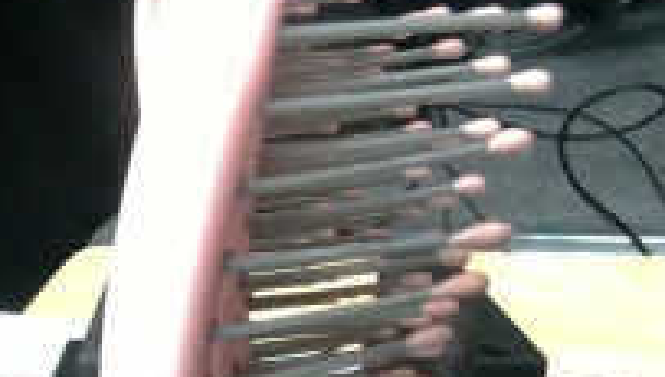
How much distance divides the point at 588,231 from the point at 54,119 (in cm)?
98.3

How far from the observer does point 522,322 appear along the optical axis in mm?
348

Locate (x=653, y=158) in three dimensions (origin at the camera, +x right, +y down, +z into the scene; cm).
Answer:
(55.0, -4.5, 137.0)

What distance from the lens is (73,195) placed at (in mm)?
1379

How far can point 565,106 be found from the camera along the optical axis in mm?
1587

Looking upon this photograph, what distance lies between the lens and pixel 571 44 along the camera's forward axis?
69.68 inches

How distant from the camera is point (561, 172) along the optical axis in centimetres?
143.2

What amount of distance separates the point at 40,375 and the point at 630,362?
31.7cm

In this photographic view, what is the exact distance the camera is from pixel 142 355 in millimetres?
64

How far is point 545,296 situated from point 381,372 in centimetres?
30.3

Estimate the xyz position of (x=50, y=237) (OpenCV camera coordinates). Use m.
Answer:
(-0.550, 0.093, 1.323)

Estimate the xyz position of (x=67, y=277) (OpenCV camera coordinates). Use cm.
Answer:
(-20.3, 6.7, 51.8)

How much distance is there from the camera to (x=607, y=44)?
5.646 ft

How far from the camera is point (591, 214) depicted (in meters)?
1.313

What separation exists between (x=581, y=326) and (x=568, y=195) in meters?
1.074

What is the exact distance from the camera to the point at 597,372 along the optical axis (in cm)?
30.7

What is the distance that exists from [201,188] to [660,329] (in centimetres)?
31.4

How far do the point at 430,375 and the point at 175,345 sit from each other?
31mm
